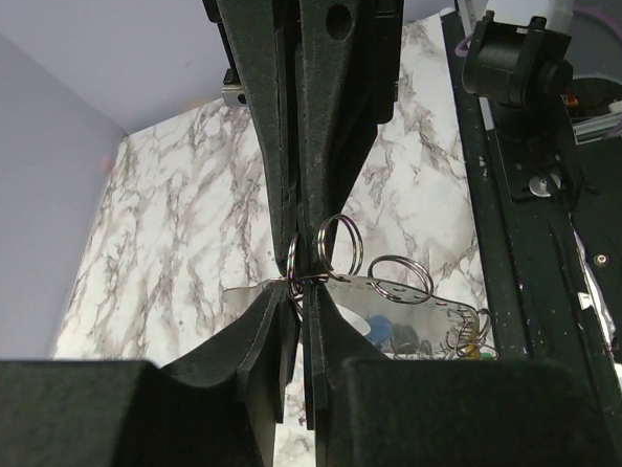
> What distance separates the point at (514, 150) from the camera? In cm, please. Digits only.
47.0
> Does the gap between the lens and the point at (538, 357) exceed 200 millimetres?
Yes
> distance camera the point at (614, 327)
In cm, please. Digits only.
35.5
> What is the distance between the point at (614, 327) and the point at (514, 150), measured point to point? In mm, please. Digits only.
215
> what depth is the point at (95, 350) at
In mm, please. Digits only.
654
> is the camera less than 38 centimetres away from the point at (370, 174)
No
